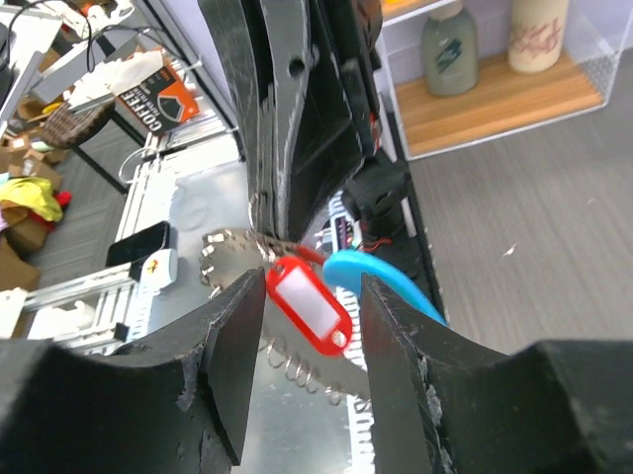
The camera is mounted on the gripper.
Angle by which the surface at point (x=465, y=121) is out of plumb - 89 deg
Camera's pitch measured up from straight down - 38 deg
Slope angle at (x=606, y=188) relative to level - 0 deg
